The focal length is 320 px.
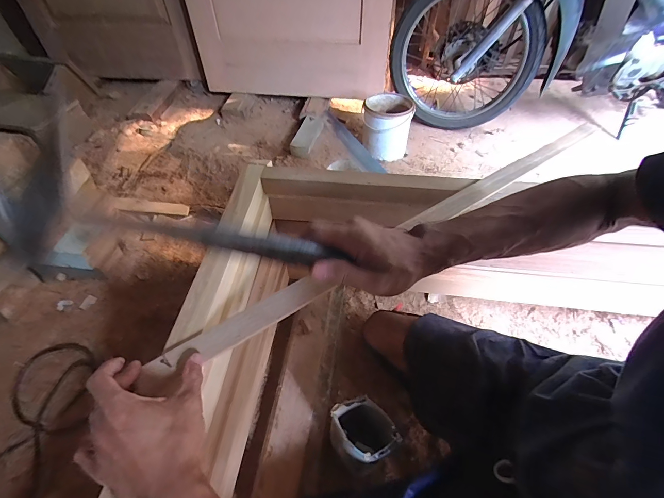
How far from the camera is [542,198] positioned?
0.342m

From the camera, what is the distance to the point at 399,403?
2.242 feet

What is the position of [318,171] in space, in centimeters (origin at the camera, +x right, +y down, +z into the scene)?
(-2.4, -14.2, 58.1)

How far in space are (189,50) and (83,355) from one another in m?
1.294

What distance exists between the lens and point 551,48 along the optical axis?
1270 millimetres

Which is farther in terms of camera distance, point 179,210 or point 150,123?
point 150,123

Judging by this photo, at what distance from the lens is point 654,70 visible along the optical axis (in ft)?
3.859

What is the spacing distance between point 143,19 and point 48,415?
4.975 feet

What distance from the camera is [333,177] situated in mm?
573

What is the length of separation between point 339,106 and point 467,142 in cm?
58.0

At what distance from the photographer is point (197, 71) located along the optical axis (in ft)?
4.744

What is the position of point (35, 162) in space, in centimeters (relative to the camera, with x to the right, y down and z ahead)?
(-72.1, -21.2, 77.0)

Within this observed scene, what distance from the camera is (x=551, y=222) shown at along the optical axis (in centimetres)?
32.9

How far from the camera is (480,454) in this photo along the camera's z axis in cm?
48.5

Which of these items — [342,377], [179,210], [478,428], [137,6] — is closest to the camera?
[478,428]

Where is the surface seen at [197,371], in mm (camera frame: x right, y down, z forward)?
(-145, 132, 341)

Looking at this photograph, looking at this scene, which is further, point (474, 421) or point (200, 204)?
point (200, 204)

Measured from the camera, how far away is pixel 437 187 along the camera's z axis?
563 mm

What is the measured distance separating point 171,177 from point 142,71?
30.01 inches

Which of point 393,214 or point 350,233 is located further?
point 393,214

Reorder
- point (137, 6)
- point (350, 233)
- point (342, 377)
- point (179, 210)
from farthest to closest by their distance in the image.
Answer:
point (137, 6), point (179, 210), point (342, 377), point (350, 233)

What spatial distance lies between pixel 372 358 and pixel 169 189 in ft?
2.914

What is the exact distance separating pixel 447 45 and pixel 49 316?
4.847 feet
